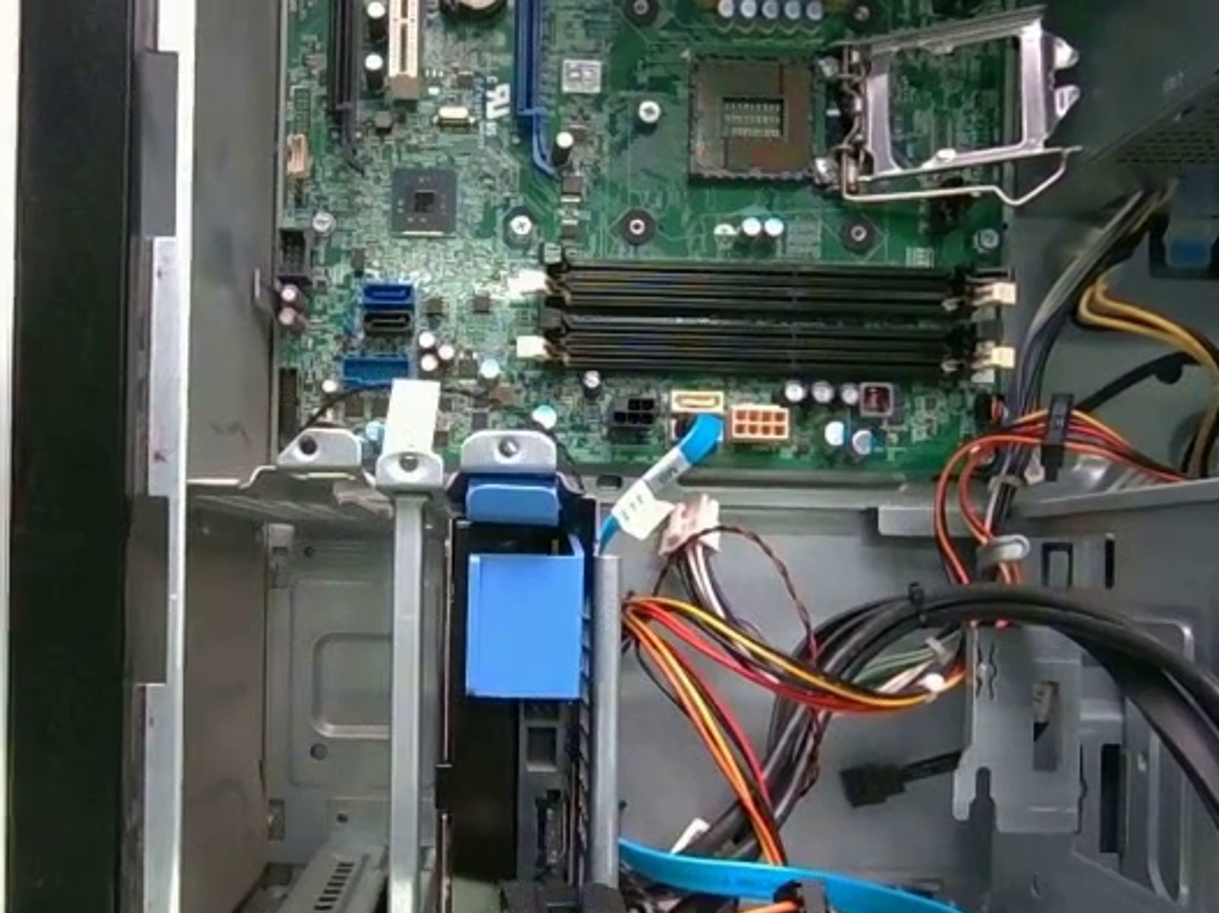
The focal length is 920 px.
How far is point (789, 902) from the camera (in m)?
0.172
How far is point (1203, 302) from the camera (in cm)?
32.0
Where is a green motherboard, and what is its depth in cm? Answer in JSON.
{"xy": [559, 218], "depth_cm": 30.8}
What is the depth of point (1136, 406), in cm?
32.0
